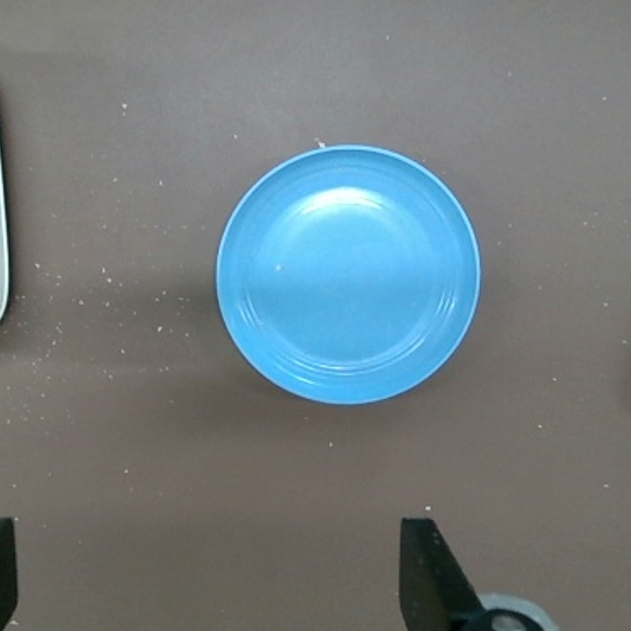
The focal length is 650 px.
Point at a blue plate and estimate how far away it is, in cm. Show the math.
Location: (349, 265)
Edge pixels: (217, 274), (478, 274)
Size in the image = 478 - 217 = 261 px
Physical size ≈ 19.8 cm
Distance = focal length · physical size / size in the image = 650 · 19.8 / 261 = 49.3 cm
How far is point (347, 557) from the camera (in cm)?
55.9
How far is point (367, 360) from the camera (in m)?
0.52
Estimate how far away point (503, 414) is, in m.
0.53
